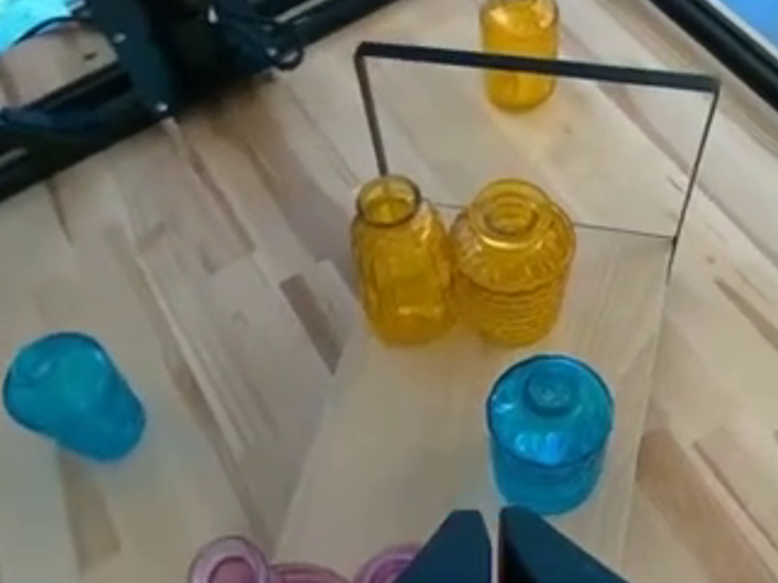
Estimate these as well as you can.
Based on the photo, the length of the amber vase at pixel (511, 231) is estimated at 10.4 centimetres.
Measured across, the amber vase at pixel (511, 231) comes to 6.3 centimetres.
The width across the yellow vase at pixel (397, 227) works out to 5.4 centimetres.
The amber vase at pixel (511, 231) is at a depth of 43.1 centimetres.
